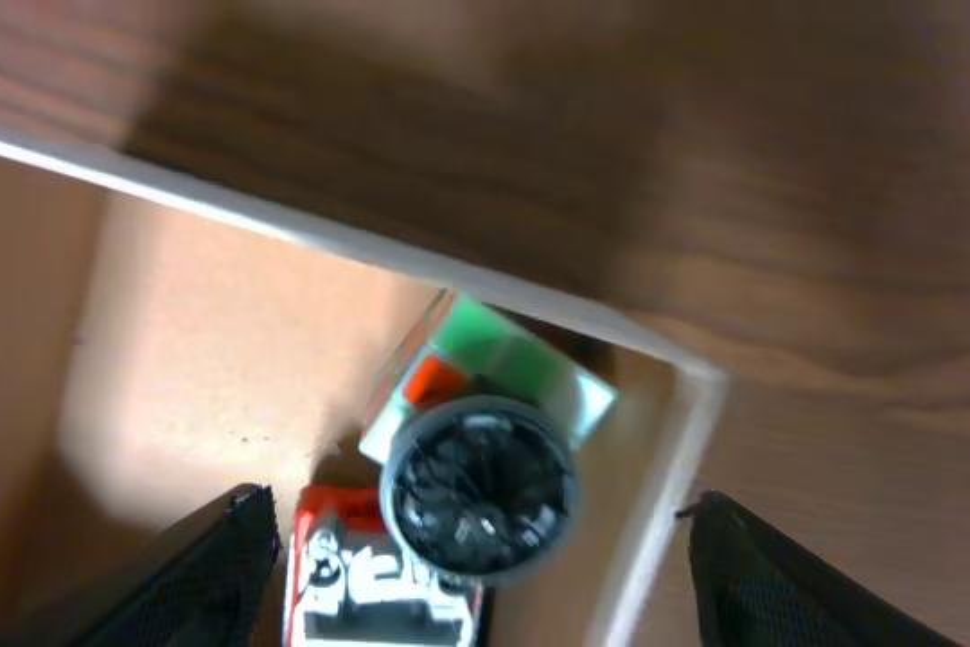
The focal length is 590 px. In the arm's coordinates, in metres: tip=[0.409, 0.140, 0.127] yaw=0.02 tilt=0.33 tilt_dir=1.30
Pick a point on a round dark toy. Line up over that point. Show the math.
Round dark toy: pixel (480, 489)
Spot straight below the gripper: (456, 435)
Gap right in the picture ≈ 0.007 m
Gap up in the picture ≈ -0.014 m
Picture right, in the arm's axes = (cos(yaw), sin(yaw)) = (cos(0.02), sin(0.02)) = (1.000, 0.020)
Picture up, in the arm's axes = (-sin(yaw), cos(yaw)) = (-0.020, 1.000)
Move = gap right · picture right + gap up · picture up = 0.007 · (1.000, 0.020) + (-0.014) · (-0.020, 1.000) = (0.007, -0.014) m
Goal = tip + move = (0.409, 0.140) + (0.007, -0.014) = (0.416, 0.126) m
Length of the move = √(0.007² + (-0.014)²) = 0.016 m
Already lined up (within 0.02 m)? 0.016 < 0.02, so yes
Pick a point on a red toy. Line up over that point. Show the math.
Red toy: pixel (378, 579)
Spot straight below the gripper: (456, 435)
Gap right in the picture ≈ -0.022 m
Gap up in the picture ≈ -0.055 m
Picture right, in the arm's axes = (cos(yaw), sin(yaw)) = (cos(0.02), sin(0.02)) = (1.000, 0.020)
Picture up, in the arm's axes = (-sin(yaw), cos(yaw)) = (-0.020, 1.000)
Move = gap right · picture right + gap up · picture up = -0.022 · (1.000, 0.020) + (-0.055) · (-0.020, 1.000) = (-0.021, -0.055) m
Goal = tip + move = (0.409, 0.140) + (-0.021, -0.055) = (0.388, 0.085) m
Length of the move = √((-0.021)² + (-0.055)²) = 0.059 m
Already lined up (within 0.02 m)? 0.059 ≥ 0.02, so no
